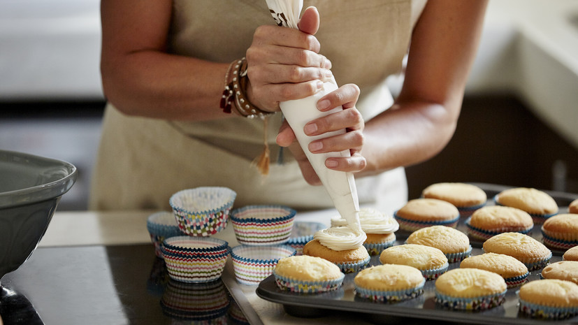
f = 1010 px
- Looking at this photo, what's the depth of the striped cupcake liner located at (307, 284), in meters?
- Somewhere near 1.03 meters.
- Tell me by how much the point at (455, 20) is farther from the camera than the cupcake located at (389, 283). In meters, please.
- by 0.40 meters
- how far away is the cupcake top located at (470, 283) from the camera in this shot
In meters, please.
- 1.00 meters, roughly.
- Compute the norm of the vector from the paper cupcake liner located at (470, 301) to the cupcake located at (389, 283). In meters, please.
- They're about 0.08 meters apart.
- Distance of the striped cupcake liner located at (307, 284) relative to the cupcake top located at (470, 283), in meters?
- The distance is about 0.16 meters.
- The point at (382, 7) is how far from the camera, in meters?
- It's roughly 1.36 meters from the lens.
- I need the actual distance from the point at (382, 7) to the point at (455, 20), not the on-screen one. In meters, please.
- They're about 0.12 meters apart.
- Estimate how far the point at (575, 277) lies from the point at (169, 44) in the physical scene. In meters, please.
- Just about 0.65 meters.
